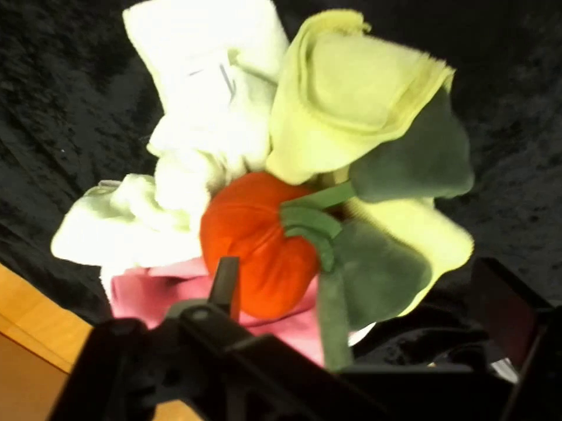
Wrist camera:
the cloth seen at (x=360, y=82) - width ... 66 mm
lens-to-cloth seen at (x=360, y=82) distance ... 213 mm
